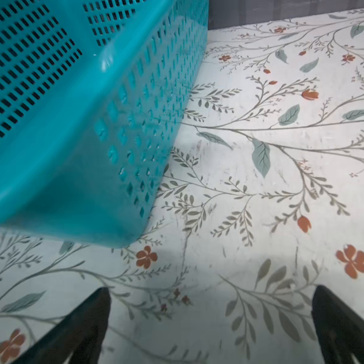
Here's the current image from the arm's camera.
- the teal basket at pixel (x=12, y=110) left/right of gripper: left
- TCP to the teal basket at pixel (x=12, y=110) along tool axis: 18.2cm
